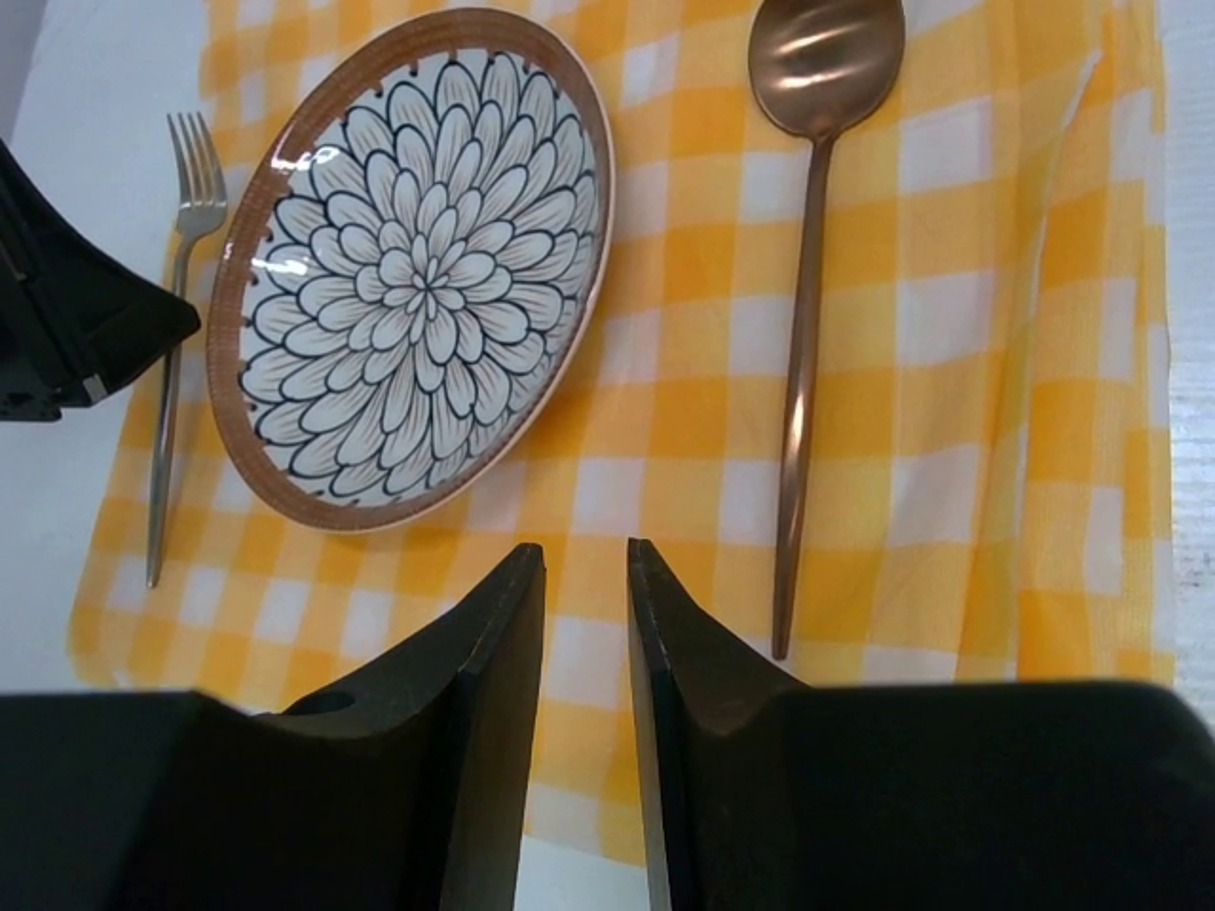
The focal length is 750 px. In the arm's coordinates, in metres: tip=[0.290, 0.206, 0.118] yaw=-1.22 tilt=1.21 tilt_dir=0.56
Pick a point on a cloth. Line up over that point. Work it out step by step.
Cloth: at (984, 541)
Going straight down, the gripper lands at: (738, 593)
Offset right in the image ≈ 0.067 m
Offset up in the image ≈ 0.006 m
Image right, in the arm's axes = (cos(yaw), sin(yaw)) = (cos(-1.22), sin(-1.22)) = (0.344, -0.939)
Image up, in the arm's axes = (-sin(yaw), cos(yaw)) = (0.939, 0.344)
Move = offset right × image right + offset up × image up = 0.067 × (0.344, -0.939) + 0.006 × (0.939, 0.344) = (0.029, -0.061) m
Target = tip + move = (0.290, 0.206) + (0.029, -0.061) = (0.319, 0.145) m
Length of the move = √(0.029² + (-0.061)²) = 0.068 m
Lined up before the move (within 0.02 m)? 0.068 ≥ 0.02, so no
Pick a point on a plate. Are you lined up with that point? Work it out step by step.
Plate: at (411, 276)
Going straight down, the gripper lands at: (738, 593)
Offset right in the image ≈ -0.130 m
Offset up in the image ≈ 0.138 m
Image right, in the arm's axes = (cos(yaw), sin(yaw)) = (cos(-1.22), sin(-1.22)) = (0.344, -0.939)
Image up, in the arm's axes = (-sin(yaw), cos(yaw)) = (0.939, 0.344)
Move = offset right × image right + offset up × image up = -0.130 × (0.344, -0.939) + 0.138 × (0.939, 0.344) = (0.085, 0.170) m
Target = tip + move = (0.290, 0.206) + (0.085, 0.170) = (0.375, 0.376) m
Length of the move = √(0.085² + 0.170²) = 0.190 m
Lined up (within 0.02 m)? 0.190 ≥ 0.02, so no
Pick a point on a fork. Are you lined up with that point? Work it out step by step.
Fork: at (200, 175)
Going straight down, the gripper lands at: (738, 593)
Offset right in the image ≈ -0.248 m
Offset up in the image ≈ 0.214 m
Image right, in the arm's axes = (cos(yaw), sin(yaw)) = (cos(-1.22), sin(-1.22)) = (0.344, -0.939)
Image up, in the arm's axes = (-sin(yaw), cos(yaw)) = (0.939, 0.344)
Move = offset right × image right + offset up × image up = -0.248 × (0.344, -0.939) + 0.214 × (0.939, 0.344) = (0.116, 0.306) m
Target = tip + move = (0.290, 0.206) + (0.116, 0.306) = (0.406, 0.512) m
Length of the move = √(0.116² + 0.306²) = 0.327 m
Lined up (within 0.02 m)? 0.327 ≥ 0.02, so no
